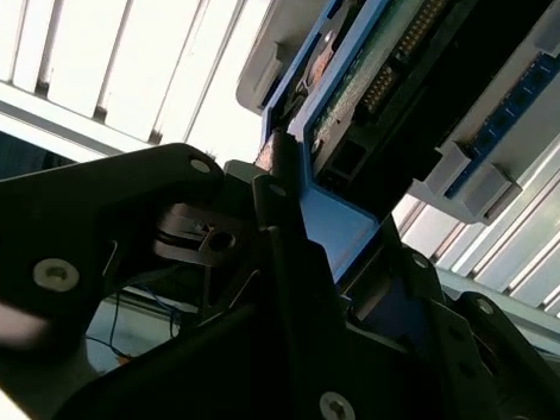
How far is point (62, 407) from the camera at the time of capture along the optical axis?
0.06 m

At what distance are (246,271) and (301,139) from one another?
62 mm

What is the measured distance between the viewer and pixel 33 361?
0.221 feet

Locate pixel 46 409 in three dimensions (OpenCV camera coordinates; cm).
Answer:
(-3.1, 2.7, 6.3)

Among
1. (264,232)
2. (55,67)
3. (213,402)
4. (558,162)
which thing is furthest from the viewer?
(558,162)

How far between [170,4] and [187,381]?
27.2 centimetres

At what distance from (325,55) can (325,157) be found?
3.01 inches

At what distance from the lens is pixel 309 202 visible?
0.414 feet

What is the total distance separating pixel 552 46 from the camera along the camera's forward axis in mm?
273

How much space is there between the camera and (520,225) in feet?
1.20

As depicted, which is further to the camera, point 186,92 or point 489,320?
point 186,92

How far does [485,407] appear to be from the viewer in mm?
79

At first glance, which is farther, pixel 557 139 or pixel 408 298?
pixel 557 139

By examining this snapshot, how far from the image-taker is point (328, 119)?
141 mm

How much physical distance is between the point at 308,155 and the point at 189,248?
1.92 inches

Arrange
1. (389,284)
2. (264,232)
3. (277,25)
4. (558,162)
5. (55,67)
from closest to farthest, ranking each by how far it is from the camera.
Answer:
1. (264,232)
2. (389,284)
3. (277,25)
4. (55,67)
5. (558,162)

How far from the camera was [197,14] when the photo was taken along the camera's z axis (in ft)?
0.96

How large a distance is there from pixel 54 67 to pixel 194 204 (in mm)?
257

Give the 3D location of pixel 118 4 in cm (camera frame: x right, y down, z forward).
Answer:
(-9.9, -12.6, 28.9)

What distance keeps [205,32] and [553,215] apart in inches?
11.45

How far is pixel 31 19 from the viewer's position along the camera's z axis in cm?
29.5

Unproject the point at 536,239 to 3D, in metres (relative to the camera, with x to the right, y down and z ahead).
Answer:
(0.206, 0.024, 0.371)

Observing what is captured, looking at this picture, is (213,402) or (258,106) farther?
(258,106)
